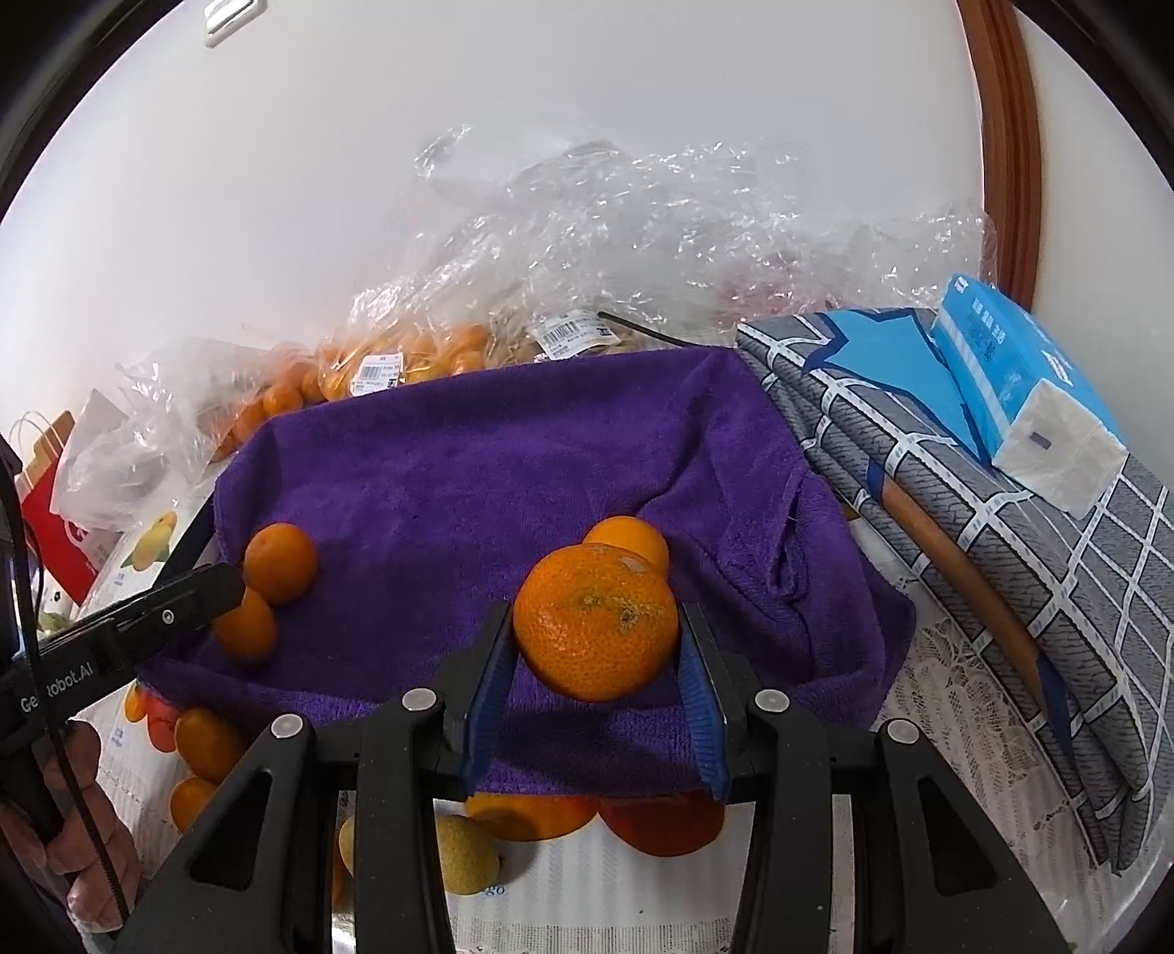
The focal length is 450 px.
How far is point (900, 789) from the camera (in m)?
0.048
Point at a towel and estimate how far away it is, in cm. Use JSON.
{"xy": [430, 494], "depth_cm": 22.8}
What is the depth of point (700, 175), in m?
0.303
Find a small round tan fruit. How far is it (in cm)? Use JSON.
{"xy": [470, 862], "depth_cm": 8.9}
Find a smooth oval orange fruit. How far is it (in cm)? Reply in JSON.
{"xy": [596, 634], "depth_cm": 9.6}
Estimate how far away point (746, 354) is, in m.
0.233
